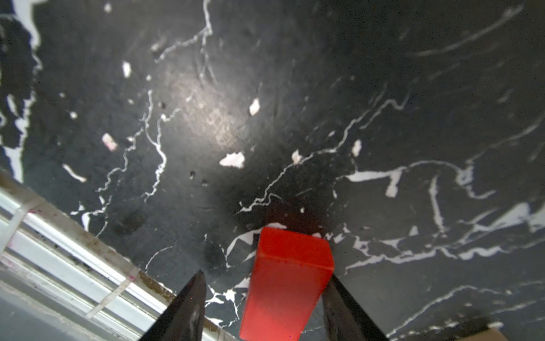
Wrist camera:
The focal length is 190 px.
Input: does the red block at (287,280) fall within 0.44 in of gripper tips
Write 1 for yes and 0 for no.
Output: 0
